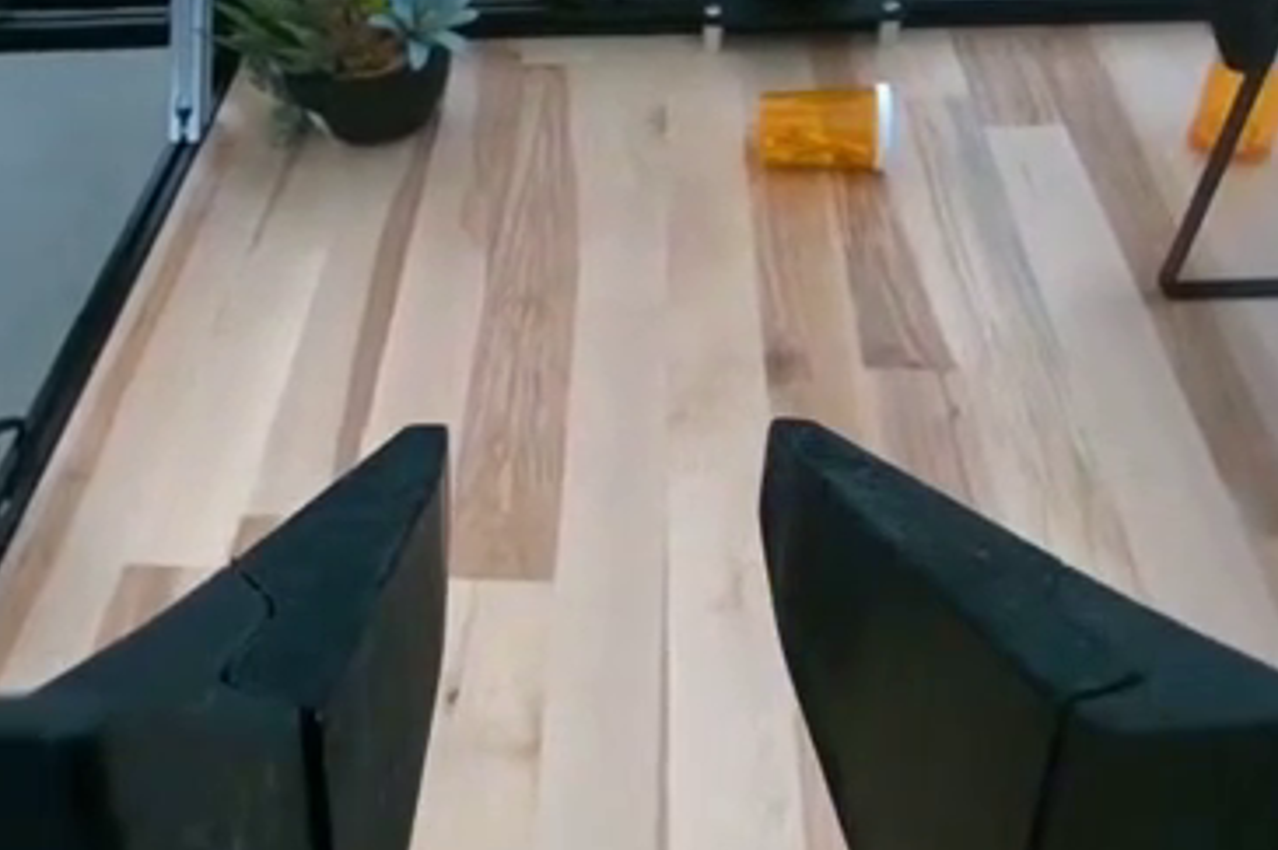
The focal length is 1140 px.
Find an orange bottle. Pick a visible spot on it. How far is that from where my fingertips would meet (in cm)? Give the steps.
Where the fingertips would meet: pixel (612, 472), depth ~ 10.9 cm
Orange bottle: pixel (824, 127), depth ~ 59.8 cm
Forward = object depth - fingertip depth = 59.8 - 10.9 = 48.9 cm
Right of the fingertips ~ 15.9 cm
Down from the fingertips ~ -9.9 cm
Total distance = sqrt(forward**2 + right**2 + down**2) = sqrt(48.9**2 + 15.9**2 + (-9.9)**2) = 52.4 cm
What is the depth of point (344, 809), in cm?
6.7
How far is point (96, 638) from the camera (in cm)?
44.3
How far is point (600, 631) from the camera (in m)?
0.43
